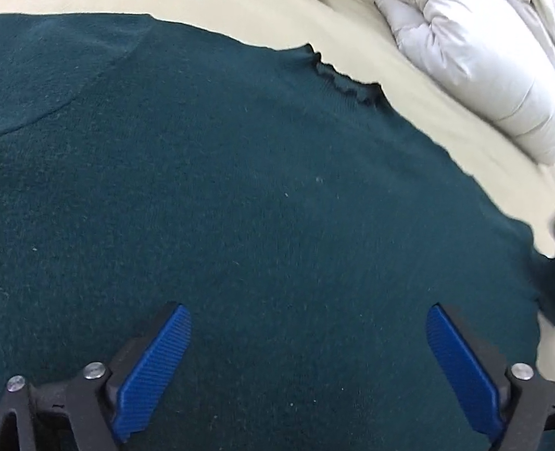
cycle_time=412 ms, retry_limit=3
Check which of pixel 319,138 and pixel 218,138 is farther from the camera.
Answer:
pixel 319,138
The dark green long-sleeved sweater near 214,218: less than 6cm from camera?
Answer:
No.
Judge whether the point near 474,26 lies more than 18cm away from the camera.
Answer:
Yes.
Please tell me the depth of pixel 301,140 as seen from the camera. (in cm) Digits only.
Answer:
20.4
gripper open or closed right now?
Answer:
Open, fingers wide apart.
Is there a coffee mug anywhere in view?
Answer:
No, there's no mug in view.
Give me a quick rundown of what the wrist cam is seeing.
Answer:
A dark teal-green garment with a ribbed neckline is spread out on a cream-coloured surface and fills most of the view. Something white, puffy and quilted sits in the top right corner. Two gripper fingers with blue pads show at the bottom left and bottom right.
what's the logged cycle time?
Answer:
The logged cycle time is 412 ms.
